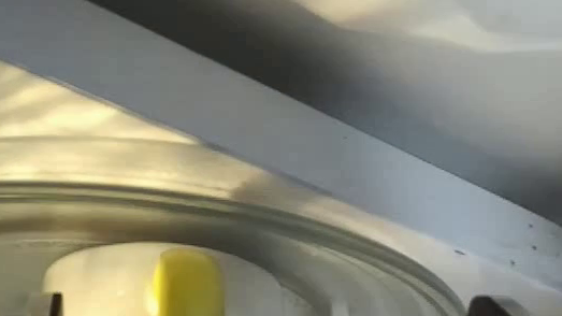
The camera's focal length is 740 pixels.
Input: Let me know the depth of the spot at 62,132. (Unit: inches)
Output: 7.0 inches.
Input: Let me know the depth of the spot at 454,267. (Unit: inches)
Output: 9.7 inches.
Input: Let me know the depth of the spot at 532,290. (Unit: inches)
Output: 10.5 inches.
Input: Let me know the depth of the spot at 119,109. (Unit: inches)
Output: 6.8 inches.
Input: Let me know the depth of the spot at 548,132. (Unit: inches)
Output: 10.4 inches.
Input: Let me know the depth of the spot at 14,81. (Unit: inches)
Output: 6.3 inches.
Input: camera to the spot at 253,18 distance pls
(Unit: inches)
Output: 8.2 inches.
